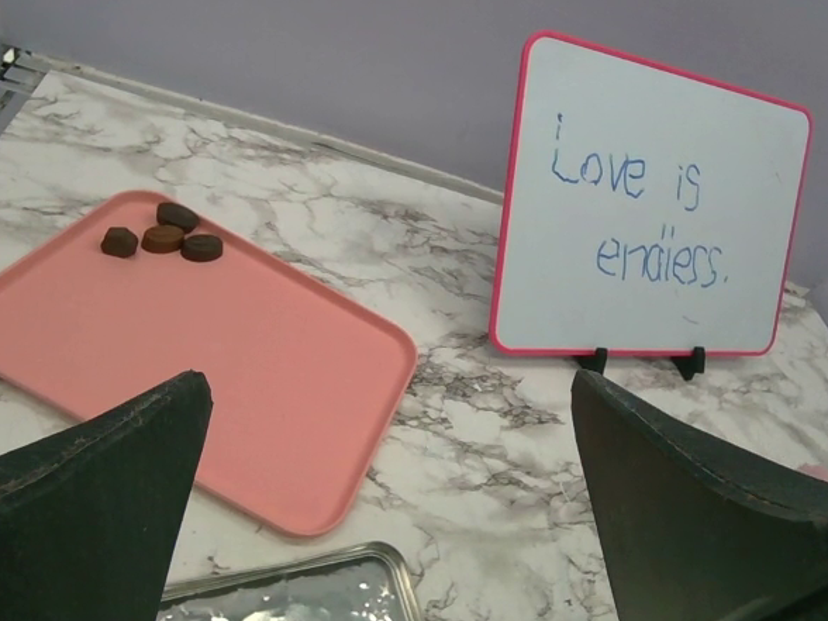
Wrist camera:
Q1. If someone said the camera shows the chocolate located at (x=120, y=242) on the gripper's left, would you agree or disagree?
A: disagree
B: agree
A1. B

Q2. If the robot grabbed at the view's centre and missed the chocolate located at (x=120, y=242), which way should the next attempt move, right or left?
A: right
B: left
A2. B

